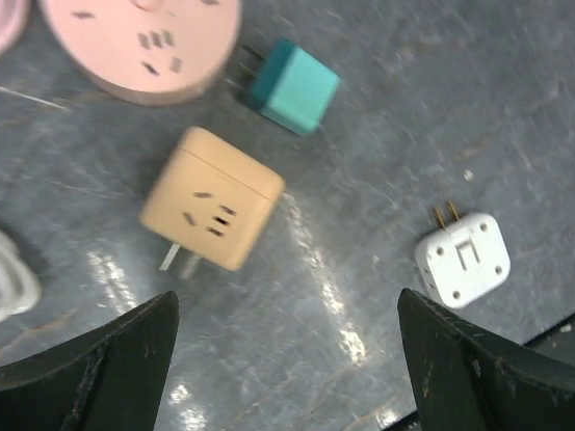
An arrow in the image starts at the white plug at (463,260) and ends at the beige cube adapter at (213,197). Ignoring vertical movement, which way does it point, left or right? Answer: left
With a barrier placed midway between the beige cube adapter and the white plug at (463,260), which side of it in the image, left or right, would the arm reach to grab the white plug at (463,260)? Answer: right
